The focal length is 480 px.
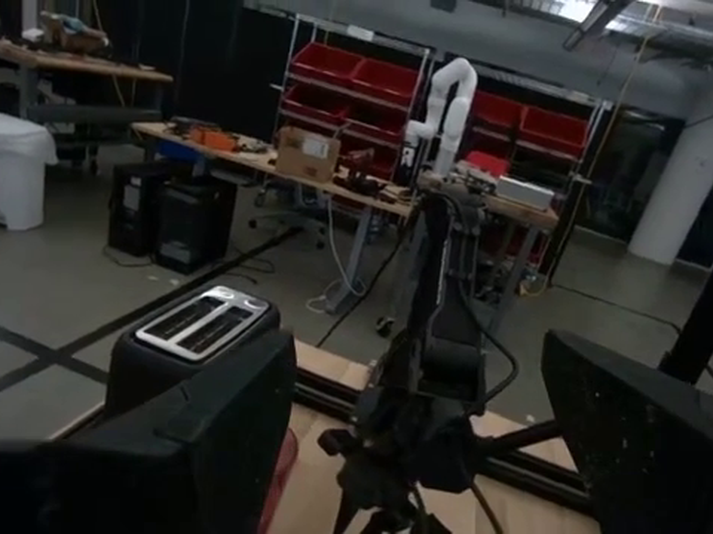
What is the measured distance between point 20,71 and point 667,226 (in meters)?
5.772

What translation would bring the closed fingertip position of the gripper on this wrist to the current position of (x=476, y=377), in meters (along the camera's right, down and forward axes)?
(0.111, 0.098, 0.397)

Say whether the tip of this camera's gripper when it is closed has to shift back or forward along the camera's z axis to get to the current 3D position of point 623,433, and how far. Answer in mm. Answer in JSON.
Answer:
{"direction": "back", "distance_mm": 33}

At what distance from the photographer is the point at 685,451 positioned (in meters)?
0.062

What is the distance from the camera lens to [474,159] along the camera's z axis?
9.555ft

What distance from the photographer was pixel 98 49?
3573 mm

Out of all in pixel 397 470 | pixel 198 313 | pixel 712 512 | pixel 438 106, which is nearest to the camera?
pixel 712 512

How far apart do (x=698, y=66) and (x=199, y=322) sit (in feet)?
17.748

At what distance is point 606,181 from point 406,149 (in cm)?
347.3

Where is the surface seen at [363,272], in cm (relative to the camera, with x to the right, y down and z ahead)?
(5.3, 3.7, 342.5)

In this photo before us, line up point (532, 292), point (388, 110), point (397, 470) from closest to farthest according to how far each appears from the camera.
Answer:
point (397, 470) < point (388, 110) < point (532, 292)

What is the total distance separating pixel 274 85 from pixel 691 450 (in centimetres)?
416.8

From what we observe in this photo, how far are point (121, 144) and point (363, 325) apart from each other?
2393 millimetres

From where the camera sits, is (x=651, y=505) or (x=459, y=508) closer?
(x=651, y=505)

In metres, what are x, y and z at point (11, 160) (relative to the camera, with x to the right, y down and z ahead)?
(-1.835, -0.566, 2.655)

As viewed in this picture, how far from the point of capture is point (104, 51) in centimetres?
363.3

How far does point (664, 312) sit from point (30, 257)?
514.2cm

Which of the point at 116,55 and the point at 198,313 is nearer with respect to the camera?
the point at 198,313

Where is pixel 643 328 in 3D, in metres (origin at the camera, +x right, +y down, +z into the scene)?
(2.509, 0.538, 4.028)

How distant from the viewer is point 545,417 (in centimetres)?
242.0

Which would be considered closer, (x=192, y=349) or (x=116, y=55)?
(x=192, y=349)

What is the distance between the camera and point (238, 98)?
3.907 metres

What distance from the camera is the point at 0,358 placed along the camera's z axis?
1886mm

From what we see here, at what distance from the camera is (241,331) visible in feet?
2.123

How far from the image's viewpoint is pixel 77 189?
12.140ft

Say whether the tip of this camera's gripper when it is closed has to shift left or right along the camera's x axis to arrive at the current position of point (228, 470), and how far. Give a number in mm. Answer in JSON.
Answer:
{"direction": "left", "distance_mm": 35}

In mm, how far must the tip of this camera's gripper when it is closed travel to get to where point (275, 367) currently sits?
37
